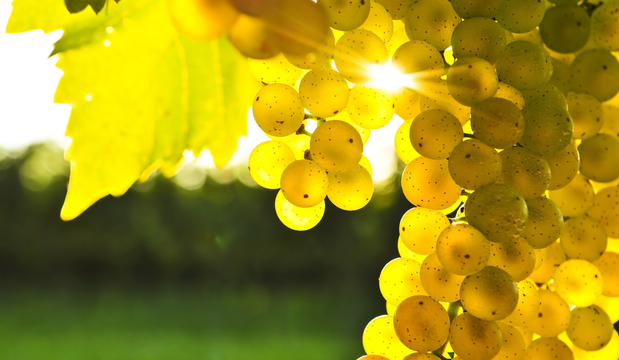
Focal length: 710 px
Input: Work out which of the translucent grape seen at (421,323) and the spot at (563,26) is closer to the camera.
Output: translucent grape seen at (421,323)
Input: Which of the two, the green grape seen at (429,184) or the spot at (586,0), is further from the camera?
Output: spot at (586,0)
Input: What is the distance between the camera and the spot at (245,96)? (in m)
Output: 0.223
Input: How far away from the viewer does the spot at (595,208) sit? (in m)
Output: 0.225
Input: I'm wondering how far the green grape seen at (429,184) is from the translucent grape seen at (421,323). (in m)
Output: 0.036
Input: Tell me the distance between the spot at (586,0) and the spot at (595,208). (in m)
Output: 0.066
